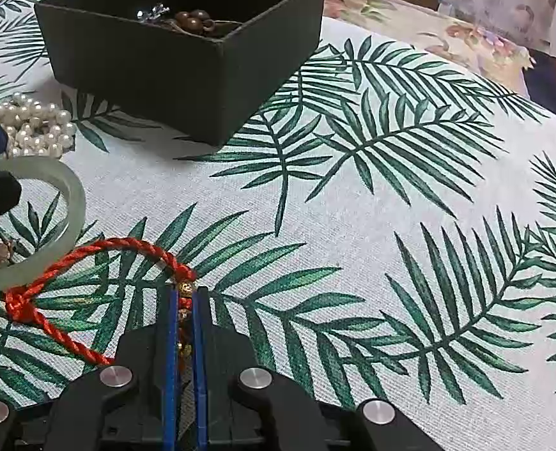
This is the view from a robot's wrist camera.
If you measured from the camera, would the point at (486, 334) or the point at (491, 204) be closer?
point at (486, 334)
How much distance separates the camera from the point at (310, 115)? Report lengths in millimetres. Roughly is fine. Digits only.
208
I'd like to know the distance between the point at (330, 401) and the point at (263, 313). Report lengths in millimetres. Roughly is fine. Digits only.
39
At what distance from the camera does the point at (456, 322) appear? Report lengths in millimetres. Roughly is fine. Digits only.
141
